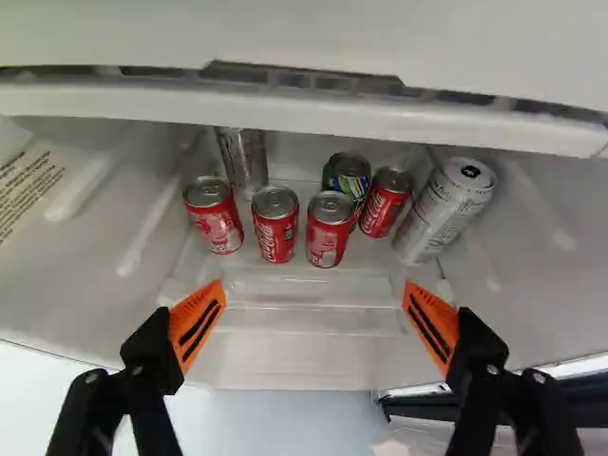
Q1. If the robot exchanged the positions of the tall silver can at column 459, row 189 and the green can at column 347, row 171, would the green can at column 347, row 171 appear on the left or right of the tall silver can at column 459, row 189?
A1. right

Q2. Is the green can at column 347, row 171's center x pixel coordinate greater than the tall silver can at column 459, row 189's?
A2. no

Q3. If this photo were rotated 180 degrees, would the dark can at column 207, row 195 end up right of centre?
A3. yes

